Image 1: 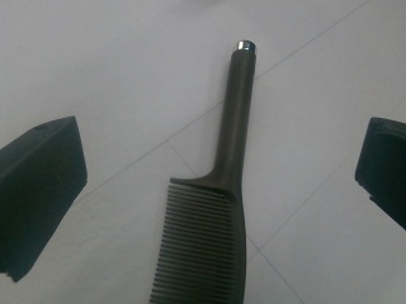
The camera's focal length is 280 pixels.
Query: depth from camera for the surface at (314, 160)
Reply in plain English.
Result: 201 millimetres or so.
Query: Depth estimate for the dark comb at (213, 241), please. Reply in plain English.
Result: The camera is 166 millimetres from the dark comb at (213, 241).
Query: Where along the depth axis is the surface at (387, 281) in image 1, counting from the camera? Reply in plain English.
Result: Around 179 millimetres.
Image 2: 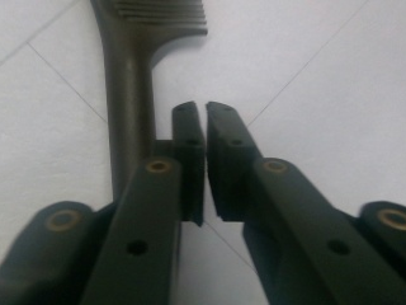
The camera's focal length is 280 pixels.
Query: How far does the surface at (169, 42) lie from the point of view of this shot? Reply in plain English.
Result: The camera is 116 millimetres from the surface at (169, 42).
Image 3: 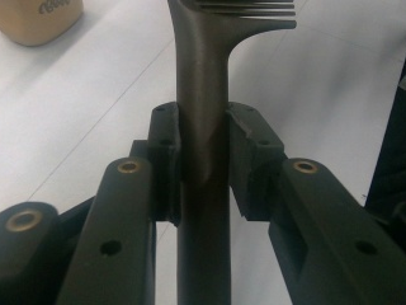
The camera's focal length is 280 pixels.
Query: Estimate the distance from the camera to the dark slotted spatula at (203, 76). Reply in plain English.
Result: Around 90 millimetres.
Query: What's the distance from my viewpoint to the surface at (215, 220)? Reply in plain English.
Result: It's about 95 millimetres away.
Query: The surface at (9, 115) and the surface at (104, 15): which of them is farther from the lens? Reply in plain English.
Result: The surface at (104, 15), by depth.
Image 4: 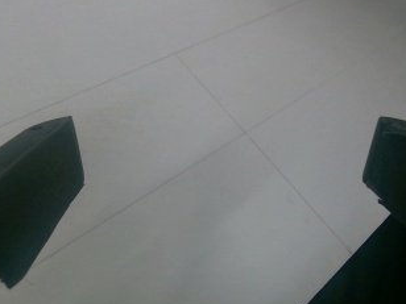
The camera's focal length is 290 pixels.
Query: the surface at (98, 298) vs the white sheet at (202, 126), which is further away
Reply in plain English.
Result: The white sheet at (202, 126) is further.
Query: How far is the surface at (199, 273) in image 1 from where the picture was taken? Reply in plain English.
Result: Its depth is about 160 millimetres.
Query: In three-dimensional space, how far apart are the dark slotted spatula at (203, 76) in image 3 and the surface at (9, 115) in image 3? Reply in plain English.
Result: approx 201 millimetres
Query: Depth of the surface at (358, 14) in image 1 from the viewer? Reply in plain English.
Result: 266 millimetres or so.
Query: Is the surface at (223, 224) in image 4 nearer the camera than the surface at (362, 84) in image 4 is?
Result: yes
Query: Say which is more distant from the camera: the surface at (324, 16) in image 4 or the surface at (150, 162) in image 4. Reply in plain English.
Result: The surface at (324, 16) in image 4 sits farther back.
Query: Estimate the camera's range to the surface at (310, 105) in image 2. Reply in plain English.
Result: Roughly 140 millimetres from the viewpoint.
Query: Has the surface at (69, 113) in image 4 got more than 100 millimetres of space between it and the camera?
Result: yes
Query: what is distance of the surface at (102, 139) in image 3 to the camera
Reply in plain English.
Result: Around 209 millimetres.
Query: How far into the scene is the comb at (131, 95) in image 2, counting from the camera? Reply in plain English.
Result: Around 108 millimetres.
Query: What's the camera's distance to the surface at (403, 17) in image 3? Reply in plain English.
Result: Approximately 301 millimetres.
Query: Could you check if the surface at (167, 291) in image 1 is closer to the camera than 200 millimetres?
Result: yes
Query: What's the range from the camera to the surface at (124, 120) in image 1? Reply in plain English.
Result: Roughly 187 millimetres from the viewpoint.
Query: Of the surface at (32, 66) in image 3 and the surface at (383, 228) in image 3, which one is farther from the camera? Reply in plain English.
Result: It's the surface at (32, 66) in image 3.
